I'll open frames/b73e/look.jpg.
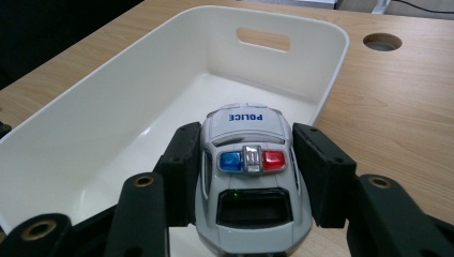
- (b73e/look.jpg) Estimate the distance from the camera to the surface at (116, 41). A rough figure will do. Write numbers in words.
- forty-eight centimetres
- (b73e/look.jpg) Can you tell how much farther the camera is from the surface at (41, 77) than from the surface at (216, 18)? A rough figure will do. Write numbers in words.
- fourteen centimetres
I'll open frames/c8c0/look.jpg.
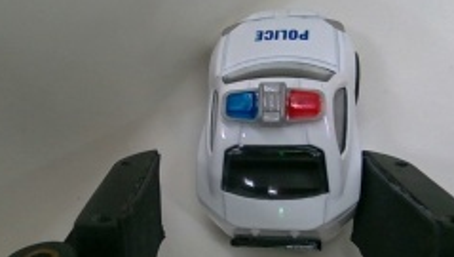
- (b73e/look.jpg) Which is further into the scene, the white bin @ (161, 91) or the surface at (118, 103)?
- the white bin @ (161, 91)
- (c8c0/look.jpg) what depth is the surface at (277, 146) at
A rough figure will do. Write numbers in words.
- nine centimetres
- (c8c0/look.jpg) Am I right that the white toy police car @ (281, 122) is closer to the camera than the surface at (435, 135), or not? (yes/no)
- yes
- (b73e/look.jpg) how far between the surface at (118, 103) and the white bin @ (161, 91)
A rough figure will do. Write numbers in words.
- six centimetres
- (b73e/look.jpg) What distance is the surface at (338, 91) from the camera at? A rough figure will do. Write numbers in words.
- twenty-nine centimetres
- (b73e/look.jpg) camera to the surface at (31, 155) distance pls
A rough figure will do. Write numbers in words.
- twenty centimetres
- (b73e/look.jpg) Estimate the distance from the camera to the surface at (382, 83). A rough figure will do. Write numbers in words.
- twenty-nine centimetres
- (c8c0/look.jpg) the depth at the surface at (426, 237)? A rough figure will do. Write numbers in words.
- seven centimetres
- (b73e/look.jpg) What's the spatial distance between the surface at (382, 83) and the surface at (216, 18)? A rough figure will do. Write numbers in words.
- twenty-two centimetres
